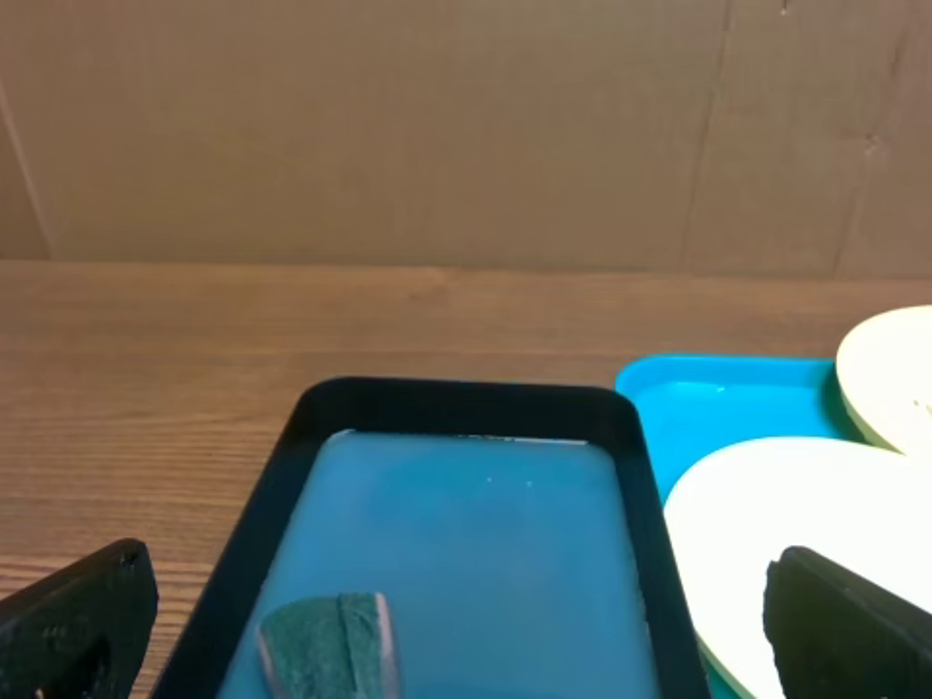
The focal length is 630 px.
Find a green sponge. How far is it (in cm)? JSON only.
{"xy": [325, 637], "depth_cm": 23.6}
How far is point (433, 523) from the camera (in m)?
0.319
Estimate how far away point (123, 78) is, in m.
0.565
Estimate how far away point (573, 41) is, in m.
0.518
